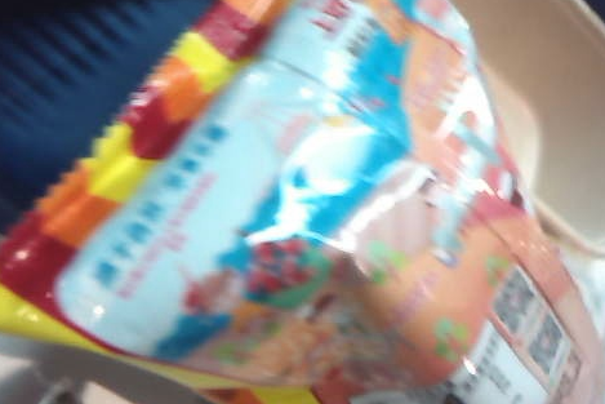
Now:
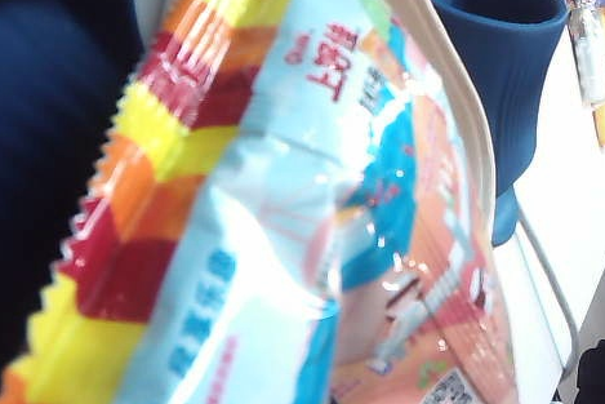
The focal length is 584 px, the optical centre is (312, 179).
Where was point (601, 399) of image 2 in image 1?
out of view
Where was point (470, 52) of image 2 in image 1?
out of view
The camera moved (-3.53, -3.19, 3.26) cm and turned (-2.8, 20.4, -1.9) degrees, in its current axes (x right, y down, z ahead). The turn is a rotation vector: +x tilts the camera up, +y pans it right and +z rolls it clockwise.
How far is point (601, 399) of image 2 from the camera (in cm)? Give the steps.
In image 1: out of view, so can't triangulate
Estimated depth ≈ 225.7 cm
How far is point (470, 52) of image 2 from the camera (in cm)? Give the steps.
In image 1: out of view, so can't triangulate
Estimated depth ≈ 27.3 cm
